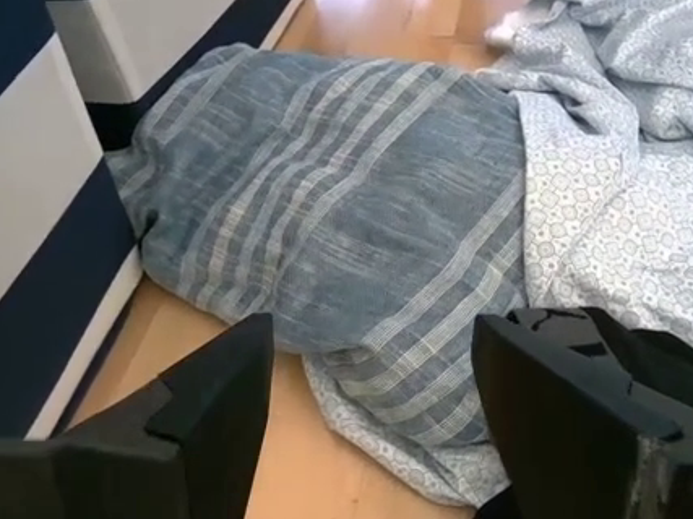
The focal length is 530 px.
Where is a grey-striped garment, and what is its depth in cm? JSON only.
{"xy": [322, 172], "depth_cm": 26.6}
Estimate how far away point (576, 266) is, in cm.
22.3
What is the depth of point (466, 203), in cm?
23.5
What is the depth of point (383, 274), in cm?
22.6
